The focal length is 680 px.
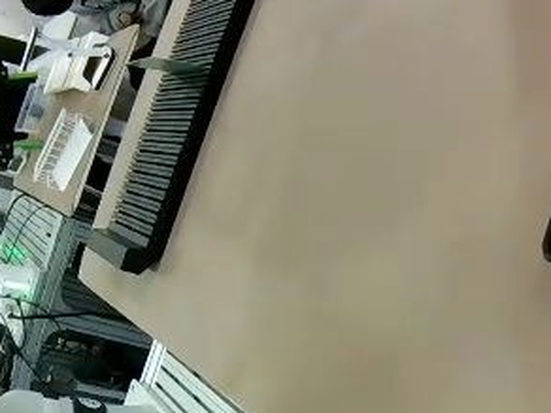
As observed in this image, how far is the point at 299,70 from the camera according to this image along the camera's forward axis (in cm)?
71.8

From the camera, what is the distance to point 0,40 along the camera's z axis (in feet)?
7.03

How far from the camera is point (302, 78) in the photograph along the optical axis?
0.71 m

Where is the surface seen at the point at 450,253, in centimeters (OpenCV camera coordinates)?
(12.1, 3.0, 45.9)

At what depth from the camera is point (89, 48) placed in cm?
218.9

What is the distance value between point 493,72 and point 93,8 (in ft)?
7.70

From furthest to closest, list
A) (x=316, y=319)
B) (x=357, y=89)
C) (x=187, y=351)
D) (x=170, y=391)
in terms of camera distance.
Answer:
(x=170, y=391), (x=187, y=351), (x=357, y=89), (x=316, y=319)

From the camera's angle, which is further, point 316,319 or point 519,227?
point 316,319

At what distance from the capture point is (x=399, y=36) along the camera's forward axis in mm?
589

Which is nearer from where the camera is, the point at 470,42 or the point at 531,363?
the point at 531,363

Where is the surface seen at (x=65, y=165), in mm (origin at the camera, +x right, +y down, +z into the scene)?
(-645, -140, 2029)

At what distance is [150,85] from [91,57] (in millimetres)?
1183

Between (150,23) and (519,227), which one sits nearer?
(519,227)

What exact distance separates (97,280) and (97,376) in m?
1.63

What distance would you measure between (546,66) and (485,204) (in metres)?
0.10

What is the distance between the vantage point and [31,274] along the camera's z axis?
2008 millimetres

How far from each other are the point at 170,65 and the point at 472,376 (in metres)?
0.67

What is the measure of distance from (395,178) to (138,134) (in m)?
0.60

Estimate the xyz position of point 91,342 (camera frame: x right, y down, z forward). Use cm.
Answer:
(-70.2, 51.0, 248.0)

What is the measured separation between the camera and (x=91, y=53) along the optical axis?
211.1cm

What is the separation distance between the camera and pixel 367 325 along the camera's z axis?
50.2cm

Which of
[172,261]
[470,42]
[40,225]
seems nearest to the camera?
[470,42]

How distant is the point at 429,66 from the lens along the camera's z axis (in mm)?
542
